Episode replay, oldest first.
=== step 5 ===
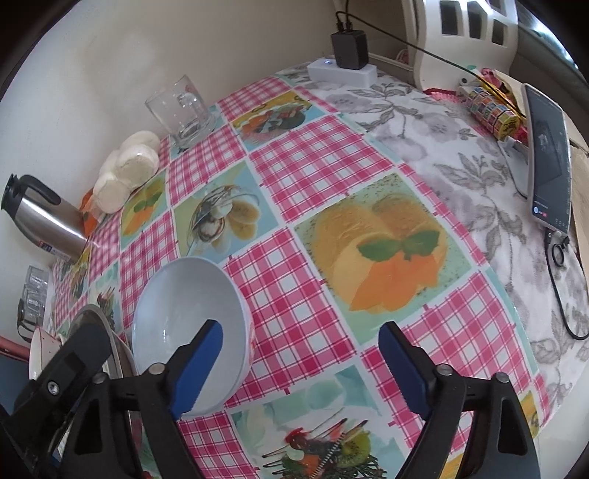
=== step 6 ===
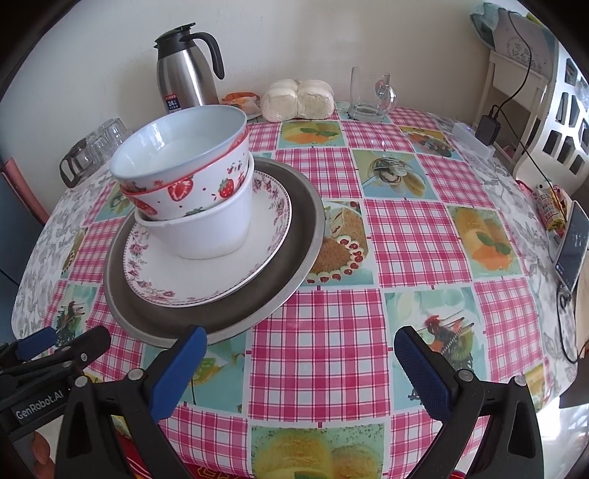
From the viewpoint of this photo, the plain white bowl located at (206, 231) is 161 mm away.
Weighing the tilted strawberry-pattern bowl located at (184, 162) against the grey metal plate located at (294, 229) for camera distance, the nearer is the tilted strawberry-pattern bowl.
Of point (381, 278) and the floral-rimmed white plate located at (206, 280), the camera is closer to the floral-rimmed white plate located at (206, 280).
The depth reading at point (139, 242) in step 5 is 266 mm.
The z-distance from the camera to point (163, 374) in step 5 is 64 mm.
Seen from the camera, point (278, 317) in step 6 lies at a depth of 207 mm.
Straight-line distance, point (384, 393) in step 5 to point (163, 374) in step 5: 143 mm.
